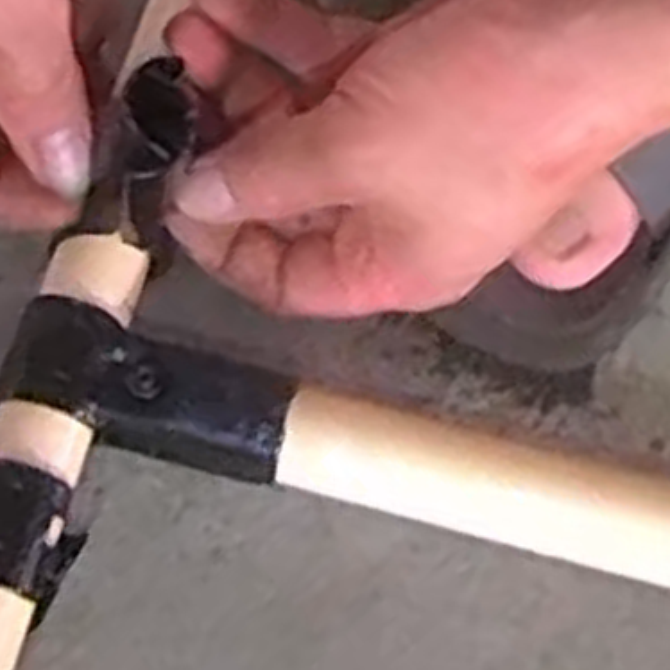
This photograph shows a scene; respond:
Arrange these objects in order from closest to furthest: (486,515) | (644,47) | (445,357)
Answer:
(644,47), (486,515), (445,357)

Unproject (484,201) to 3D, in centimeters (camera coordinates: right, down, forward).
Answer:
(3.6, -3.3, 33.7)

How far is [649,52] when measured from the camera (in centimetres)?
31.3

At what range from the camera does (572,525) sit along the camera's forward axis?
0.378 meters

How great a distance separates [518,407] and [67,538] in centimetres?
13.7

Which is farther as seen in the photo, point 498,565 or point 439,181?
point 498,565

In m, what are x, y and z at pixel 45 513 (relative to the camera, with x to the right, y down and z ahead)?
(-0.077, 0.048, 0.368)

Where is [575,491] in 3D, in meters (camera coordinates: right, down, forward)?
(0.065, 0.042, 0.381)

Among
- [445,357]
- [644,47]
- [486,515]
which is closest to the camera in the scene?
[644,47]

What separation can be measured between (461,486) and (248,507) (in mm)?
63

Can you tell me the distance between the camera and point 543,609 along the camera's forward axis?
0.391m

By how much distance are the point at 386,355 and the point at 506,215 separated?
91 mm

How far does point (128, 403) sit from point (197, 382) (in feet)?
0.068

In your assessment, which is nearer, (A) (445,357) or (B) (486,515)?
(B) (486,515)

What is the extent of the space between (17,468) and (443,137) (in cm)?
14.6

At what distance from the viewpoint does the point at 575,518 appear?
0.380m

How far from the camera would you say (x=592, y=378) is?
42.0 centimetres

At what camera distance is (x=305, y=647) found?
0.386 meters

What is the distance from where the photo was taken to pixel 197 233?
1.299 ft

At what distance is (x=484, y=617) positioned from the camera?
38.9cm

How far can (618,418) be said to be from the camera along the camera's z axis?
0.415m

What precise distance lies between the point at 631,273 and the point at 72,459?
0.172m
